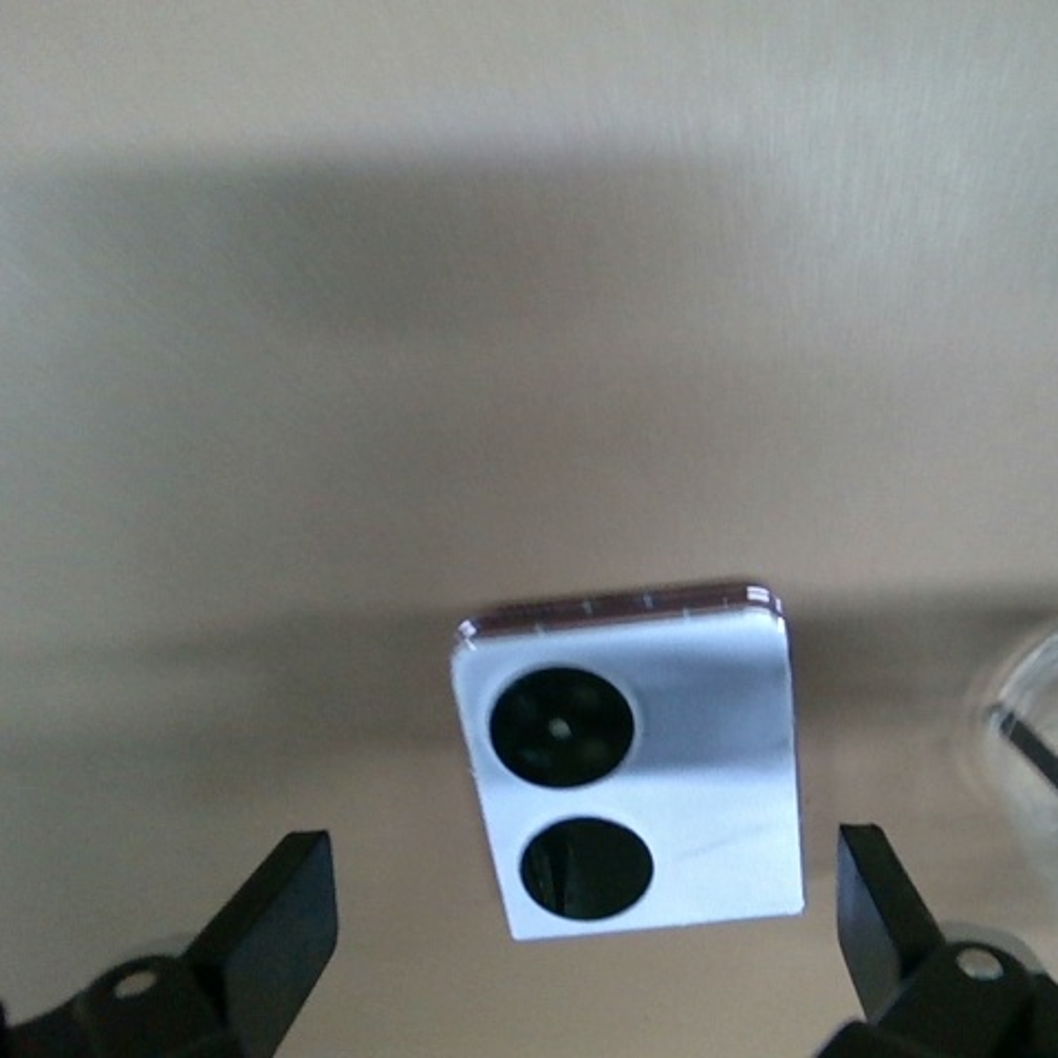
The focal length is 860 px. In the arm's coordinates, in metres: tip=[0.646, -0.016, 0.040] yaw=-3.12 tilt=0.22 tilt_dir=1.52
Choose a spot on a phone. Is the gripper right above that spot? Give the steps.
Phone: pixel (624, 715)
Spot straight below the gripper: (595, 752)
Error right in the image ≈ 0.007 m
Error up in the image ≈ 0.010 m
Image right, in the arm's axes = (cos(yaw), sin(yaw)) = (cos(-3.12), sin(-3.12)) = (-1.000, -0.022)
Image up, in the arm's axes = (-sin(yaw), cos(yaw)) = (0.022, -1.000)
Move = error right · image right + error up · image up = 0.007 · (-1.000, -0.022) + 0.010 · (0.022, -1.000) = (-0.007, -0.010) m
New position = tip + move = (0.646, -0.016) + (-0.007, -0.010) = (0.639, -0.026) m
Distance to move = √((-0.007)² + (-0.010)²) = 0.012 m
Lined up (within 0.02 m)? 0.012 < 0.02, so yes
